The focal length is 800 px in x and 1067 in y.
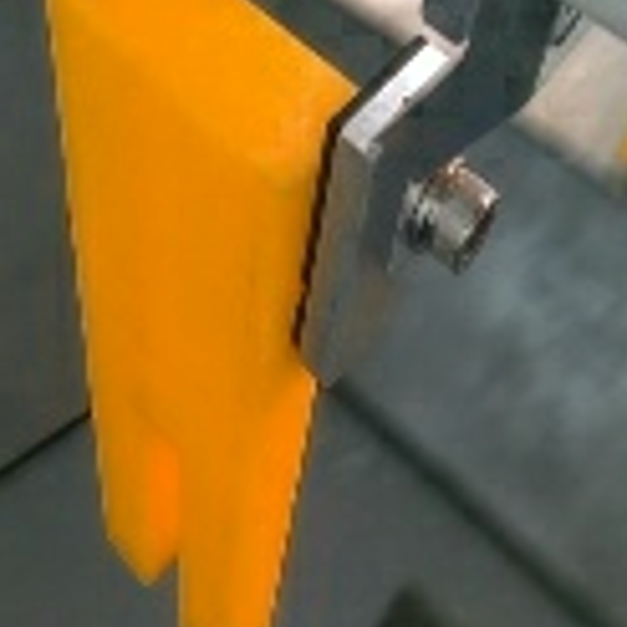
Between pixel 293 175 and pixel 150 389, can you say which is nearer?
pixel 293 175

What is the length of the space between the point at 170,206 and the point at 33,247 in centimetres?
38.5

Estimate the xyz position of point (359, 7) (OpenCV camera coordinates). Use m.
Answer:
(0.036, -0.196, 0.713)

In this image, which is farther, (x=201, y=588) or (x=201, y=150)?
(x=201, y=588)

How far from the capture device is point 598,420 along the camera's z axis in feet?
1.924

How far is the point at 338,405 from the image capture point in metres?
0.616

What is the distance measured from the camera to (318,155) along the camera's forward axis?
0.113m

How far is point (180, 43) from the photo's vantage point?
0.121 meters

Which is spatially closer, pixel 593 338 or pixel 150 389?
pixel 150 389

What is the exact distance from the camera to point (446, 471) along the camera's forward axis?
59.2 cm

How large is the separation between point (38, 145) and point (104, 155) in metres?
0.385

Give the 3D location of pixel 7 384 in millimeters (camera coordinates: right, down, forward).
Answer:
(-185, 32, 461)

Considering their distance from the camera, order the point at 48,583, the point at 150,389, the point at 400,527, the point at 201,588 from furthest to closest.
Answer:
1. the point at 400,527
2. the point at 48,583
3. the point at 201,588
4. the point at 150,389

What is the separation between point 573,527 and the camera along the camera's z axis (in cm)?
57.1

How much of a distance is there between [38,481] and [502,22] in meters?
0.426

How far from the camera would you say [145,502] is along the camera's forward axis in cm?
20.3

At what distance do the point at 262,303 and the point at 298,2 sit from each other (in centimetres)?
61.1

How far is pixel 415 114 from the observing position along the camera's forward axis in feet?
0.350

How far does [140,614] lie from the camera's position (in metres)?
0.438

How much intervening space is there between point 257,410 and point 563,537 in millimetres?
473

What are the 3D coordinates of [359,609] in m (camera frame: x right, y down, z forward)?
(0.027, 0.137, 0.499)

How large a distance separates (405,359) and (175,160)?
19.77 inches

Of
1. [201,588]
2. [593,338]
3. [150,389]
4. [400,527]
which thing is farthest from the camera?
[593,338]
